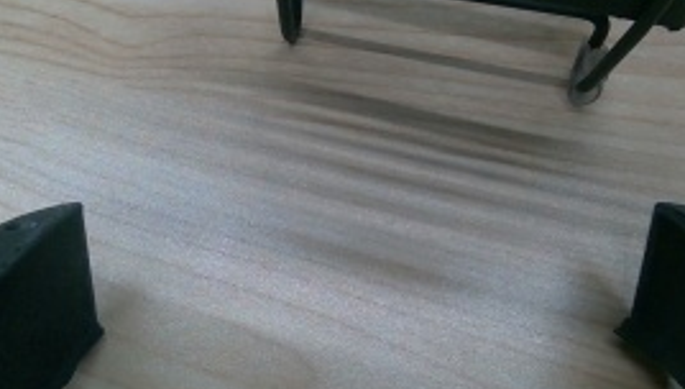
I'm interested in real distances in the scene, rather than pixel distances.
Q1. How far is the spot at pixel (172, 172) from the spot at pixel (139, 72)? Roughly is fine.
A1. ~3 centimeters

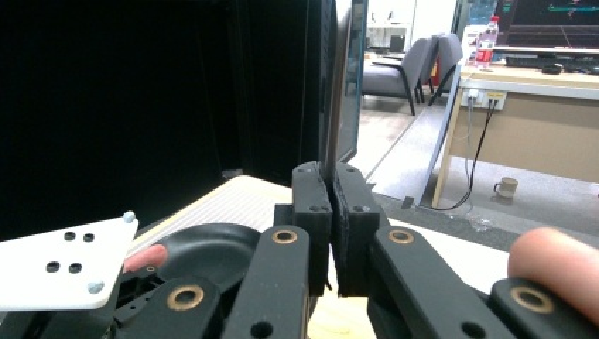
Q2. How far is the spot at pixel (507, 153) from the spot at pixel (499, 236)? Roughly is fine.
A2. ~41 centimeters

